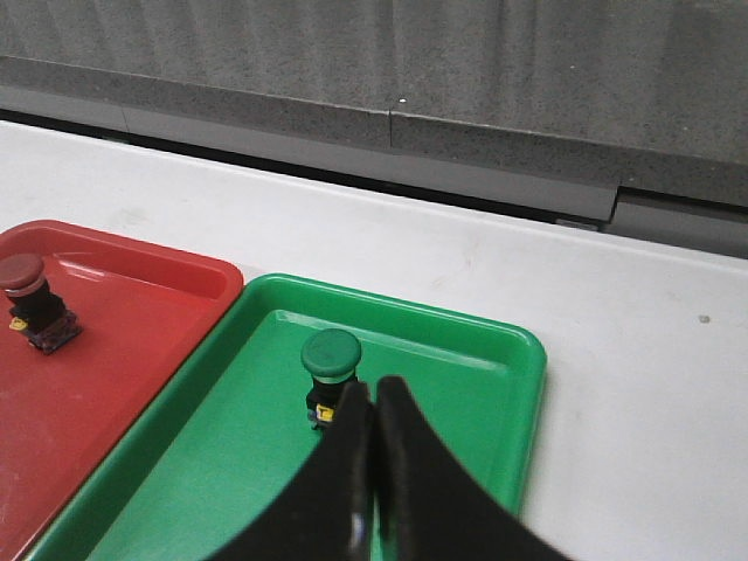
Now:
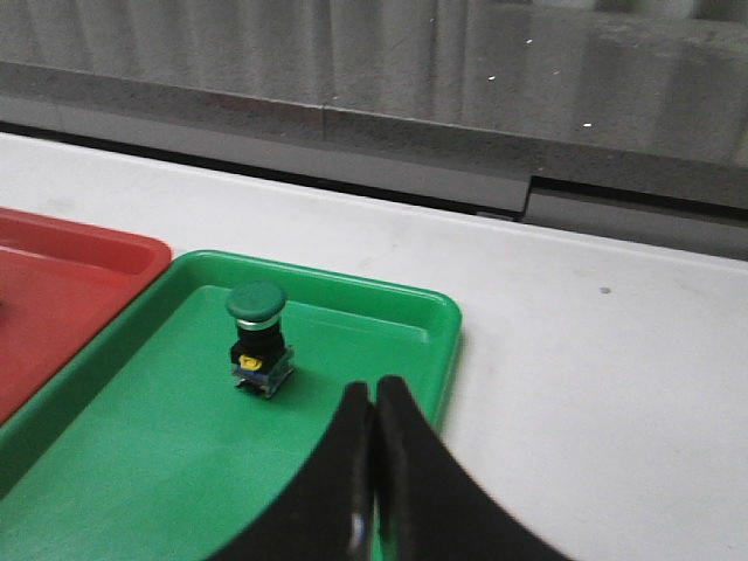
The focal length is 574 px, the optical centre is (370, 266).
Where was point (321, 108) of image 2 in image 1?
[388, 113]
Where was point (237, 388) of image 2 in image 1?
[313, 430]
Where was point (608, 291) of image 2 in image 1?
[707, 320]
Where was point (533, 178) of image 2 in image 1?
[622, 188]
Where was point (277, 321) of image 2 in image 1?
[353, 373]
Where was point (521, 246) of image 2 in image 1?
[606, 261]
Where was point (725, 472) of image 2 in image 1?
out of view
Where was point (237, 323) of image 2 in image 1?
[314, 377]
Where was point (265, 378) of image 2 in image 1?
hidden
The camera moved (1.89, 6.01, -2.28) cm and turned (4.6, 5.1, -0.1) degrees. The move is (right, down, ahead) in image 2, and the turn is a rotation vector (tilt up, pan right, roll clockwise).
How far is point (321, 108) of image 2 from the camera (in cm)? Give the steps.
Same point in image 1: (388, 113)
Lens distortion: small
Corrected for the turn = (388, 113) rotated by (-4.6, -5.1, 0.1) degrees = (337, 161)
Shift in y = 161 - 108 = 53 px
Pixels from centre = 161 - 266 = -105 px
Depth = (focal length * move down - pixels from centre * move ahead) / shift = (574 * 6.01 - (-105) * (-2.28)) / 53 = (3449.74 - 239.4) / 53 = 3210.34 / 53 = 60.6 cm
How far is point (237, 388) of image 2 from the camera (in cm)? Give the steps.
Same point in image 1: (313, 430)
Lens distortion: small
Corrected for the turn = (313, 430) rotated by (-4.6, -5.1, 0.1) degrees = (258, 484)
Shift in y = 484 - 388 = 96 px
Pixels from centre = 484 - 266 = 218 px
Depth = (focal length * move down - pixels from centre * move ahead) / shift = (574 * 6.01 - 218 * (-2.28)) / 96 = (3449.74 - (-497.04)) / 96 = 3946.78 / 96 = 41.1 cm
